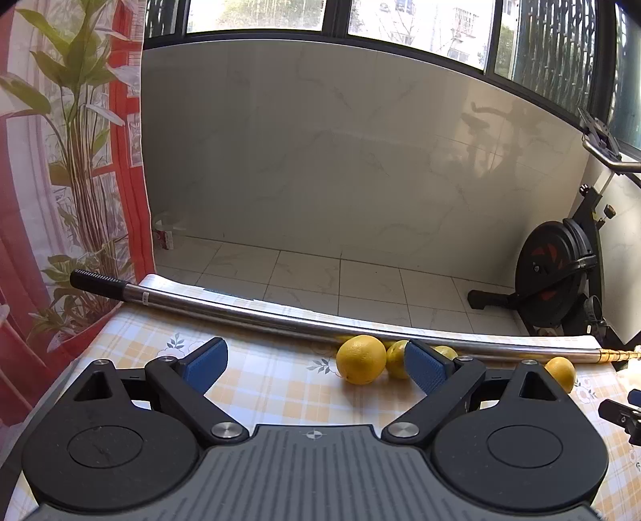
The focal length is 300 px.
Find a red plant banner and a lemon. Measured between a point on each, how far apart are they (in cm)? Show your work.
Red plant banner: pixel (74, 206), depth ≈ 50.0 cm
Lemon: pixel (361, 359), depth ≈ 31.2 cm
Difference across the image ≈ 63.4 cm
Depth difference = 50.0 − 31.2 = 18.8 cm
Total distance = √(difference across the image² + depth difference²) = √(63.4² + 18.8²) = 66.1 cm
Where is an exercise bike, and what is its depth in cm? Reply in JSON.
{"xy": [559, 265], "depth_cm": 92.7}
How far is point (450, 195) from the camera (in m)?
1.228
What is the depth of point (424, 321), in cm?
117.1
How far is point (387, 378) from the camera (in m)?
0.345
